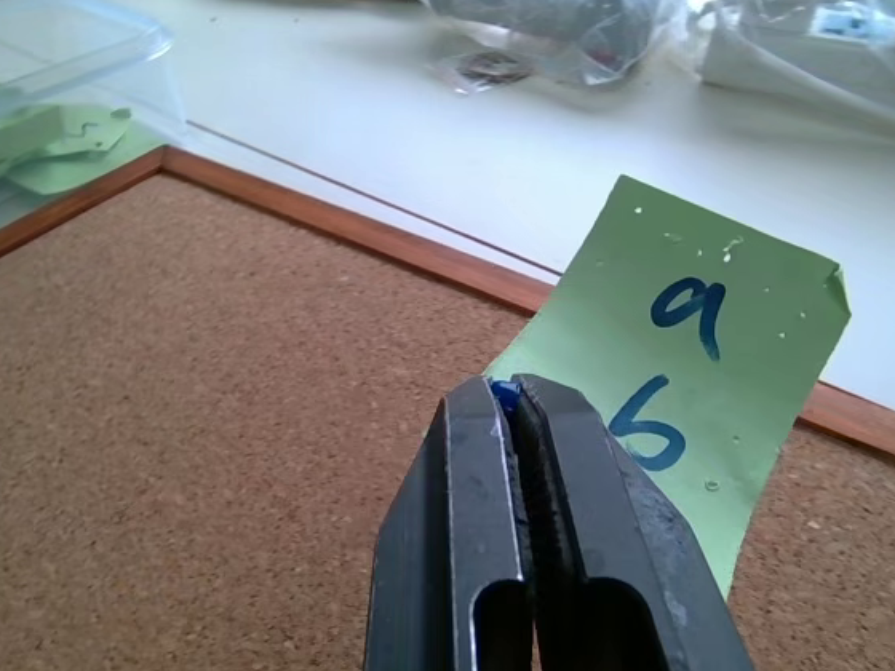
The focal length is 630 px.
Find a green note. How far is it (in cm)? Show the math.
Position in the image: (697, 357)
Opposite edges: (533, 319), (787, 432)
Apparent span = sqrt((787 - 533)^2 + (432 - 319)^2) = 278 px
Actual span: about 5.5 cm
Distance = focal length * actual span / apparent span = 630 * 5.5 / 278 = 12.5 cm
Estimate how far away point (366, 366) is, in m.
0.214
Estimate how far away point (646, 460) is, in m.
0.118
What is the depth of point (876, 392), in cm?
19.9
